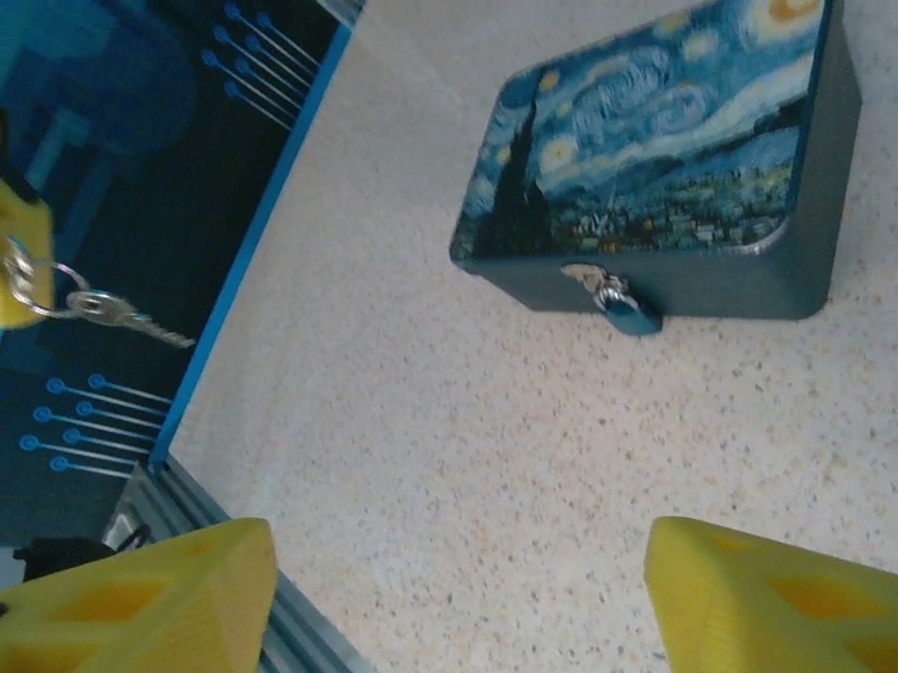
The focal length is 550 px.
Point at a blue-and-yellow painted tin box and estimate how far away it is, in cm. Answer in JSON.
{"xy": [660, 156], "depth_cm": 23.5}
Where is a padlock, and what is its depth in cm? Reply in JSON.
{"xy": [627, 310], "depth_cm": 27.5}
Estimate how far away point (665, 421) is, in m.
0.271
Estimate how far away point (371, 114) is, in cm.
62.6
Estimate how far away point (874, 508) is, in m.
0.205
